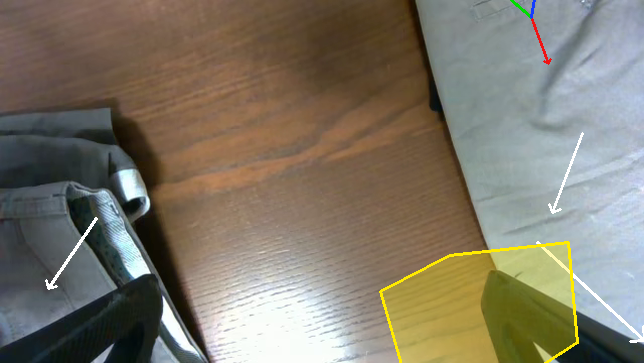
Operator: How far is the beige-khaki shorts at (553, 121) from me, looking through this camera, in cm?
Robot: Looks like 22.7 cm.
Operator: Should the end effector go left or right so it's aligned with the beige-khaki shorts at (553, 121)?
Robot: Right, as far as I can tell.
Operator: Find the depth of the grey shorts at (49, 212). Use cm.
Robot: Looks like 22.2 cm.
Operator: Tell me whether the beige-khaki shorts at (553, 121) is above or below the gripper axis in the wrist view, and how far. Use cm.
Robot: It's 1.4 cm up.
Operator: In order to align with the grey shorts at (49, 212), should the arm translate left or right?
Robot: Confirmed: left.
